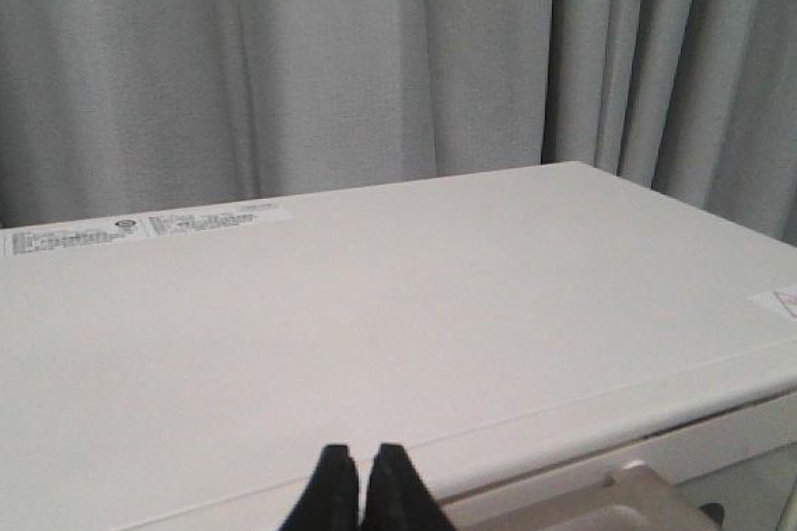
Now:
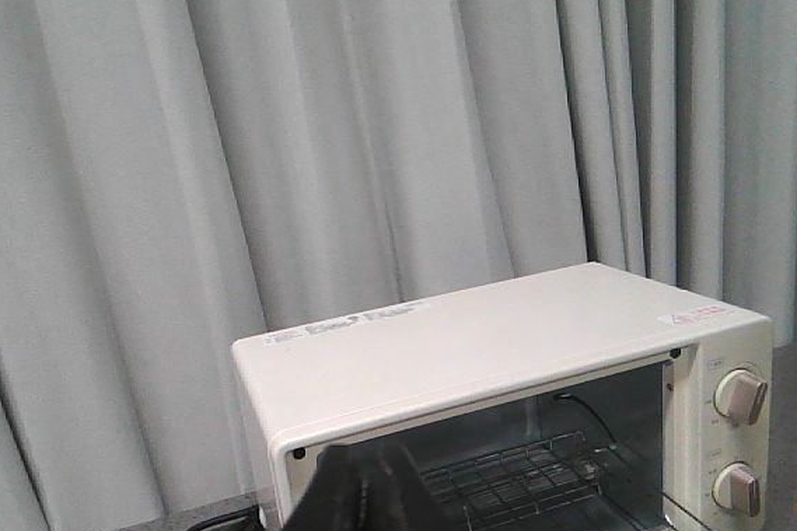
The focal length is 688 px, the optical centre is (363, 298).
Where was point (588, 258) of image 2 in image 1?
[542, 156]
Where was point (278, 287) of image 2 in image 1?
[21, 144]
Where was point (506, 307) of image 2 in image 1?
[435, 233]
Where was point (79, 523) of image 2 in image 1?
out of view
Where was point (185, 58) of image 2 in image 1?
out of view
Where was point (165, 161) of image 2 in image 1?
out of view
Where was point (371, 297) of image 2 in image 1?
[200, 181]
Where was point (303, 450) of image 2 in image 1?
out of view
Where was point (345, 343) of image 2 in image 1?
[78, 286]
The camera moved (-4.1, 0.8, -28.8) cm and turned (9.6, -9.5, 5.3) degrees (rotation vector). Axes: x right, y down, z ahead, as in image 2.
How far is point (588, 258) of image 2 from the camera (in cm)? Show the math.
In image 1: (542, 156)
Lens distortion: small
Without the rotation = (542, 156) rotated by (-9.6, 9.5, -5.3) degrees = (655, 247)
Disparity in x = 655 − 588 = 67 px
Pixels from centre = 655 − 363 = 292 px
Depth = (focal length × move right − pixels from centre × move ahead) ÷ disparity = (688 × (-4.1) − 292 × (-28.8)) ÷ 67 = (-2820.8 − (-8409.6)) ÷ 67 = 5588.8 ÷ 67 = 83.4 cm
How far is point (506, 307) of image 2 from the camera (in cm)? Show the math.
In image 1: (435, 233)
Lens distortion: small
Without the rotation = (435, 233) rotated by (-9.6, 9.5, -5.3) degrees = (552, 336)
Disparity in x = 552 − 506 = 46 px
Pixels from centre = 552 − 363 = 189 px
Depth = (focal length × move right − pixels from centre × move ahead) ÷ disparity = (688 × (-4.1) − 189 × (-28.8)) ÷ 46 = (-2820.8 − (-5443.2)) ÷ 46 = 2622.4 ÷ 46 = 57.0 cm
